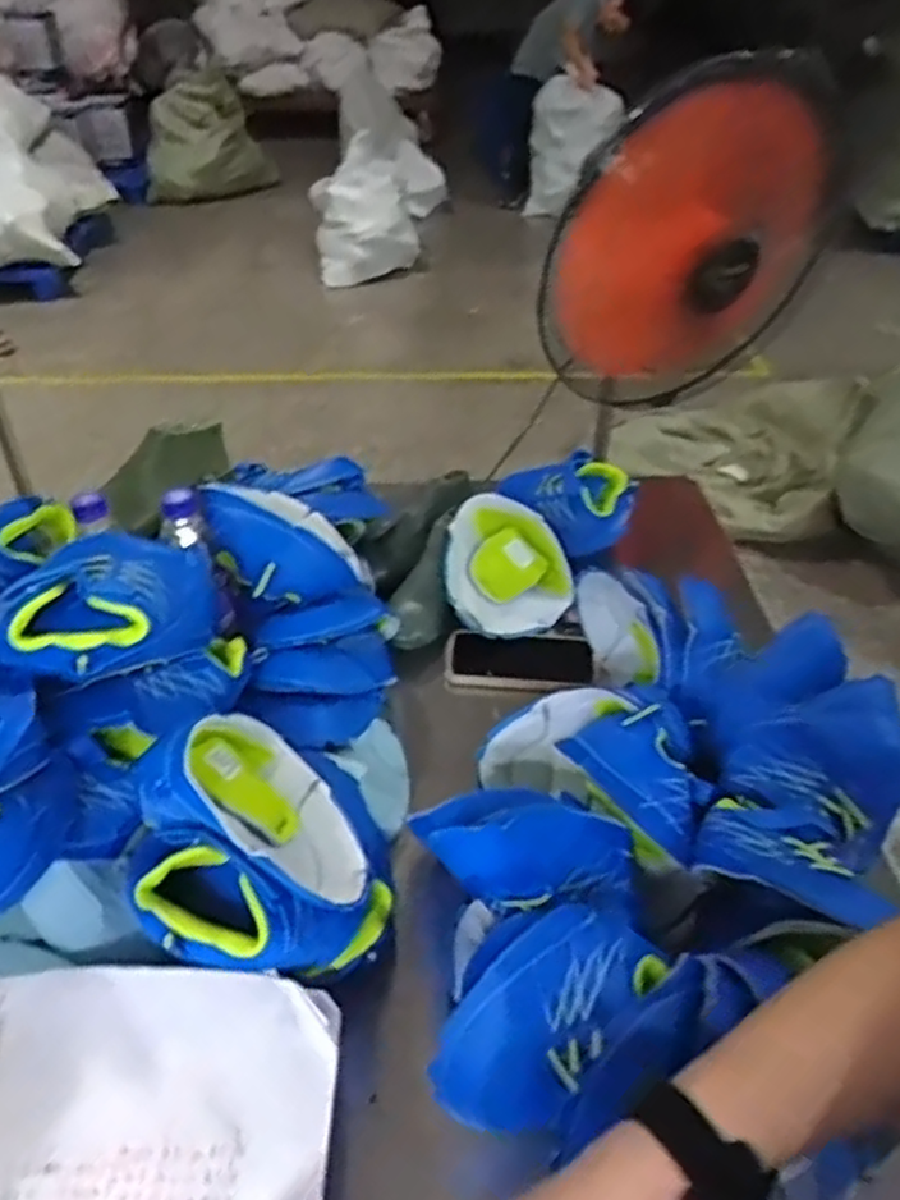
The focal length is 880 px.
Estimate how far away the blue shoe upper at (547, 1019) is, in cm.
55.9
